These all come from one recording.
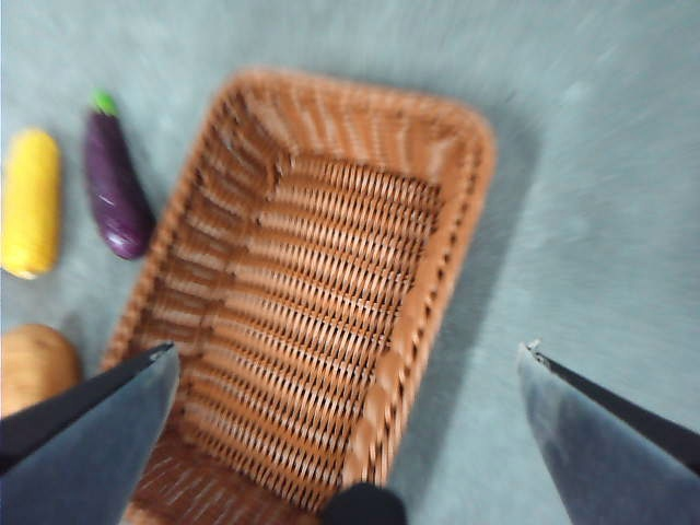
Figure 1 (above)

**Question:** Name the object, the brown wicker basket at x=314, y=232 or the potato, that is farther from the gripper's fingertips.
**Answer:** potato

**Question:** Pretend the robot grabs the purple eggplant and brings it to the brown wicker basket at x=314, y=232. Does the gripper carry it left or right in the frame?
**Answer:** right

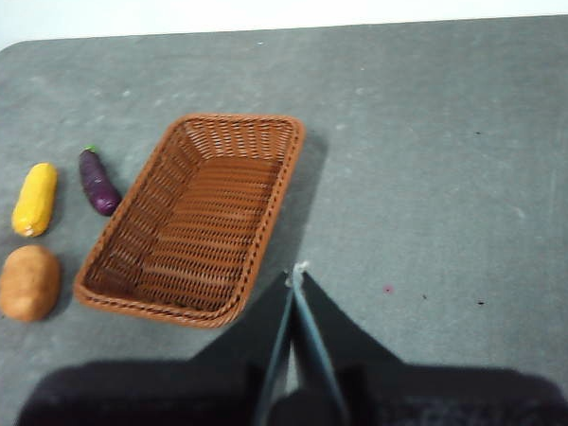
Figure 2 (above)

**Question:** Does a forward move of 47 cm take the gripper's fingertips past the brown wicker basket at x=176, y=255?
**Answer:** Yep

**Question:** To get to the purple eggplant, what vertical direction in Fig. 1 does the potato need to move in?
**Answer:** up

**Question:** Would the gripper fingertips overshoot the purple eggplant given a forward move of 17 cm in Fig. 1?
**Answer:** Nope

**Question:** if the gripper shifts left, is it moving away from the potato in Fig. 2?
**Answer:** Nope

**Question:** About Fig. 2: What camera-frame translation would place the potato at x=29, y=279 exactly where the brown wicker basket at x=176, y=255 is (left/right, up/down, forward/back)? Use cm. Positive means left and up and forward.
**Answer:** -15.1, +2.2, +3.1

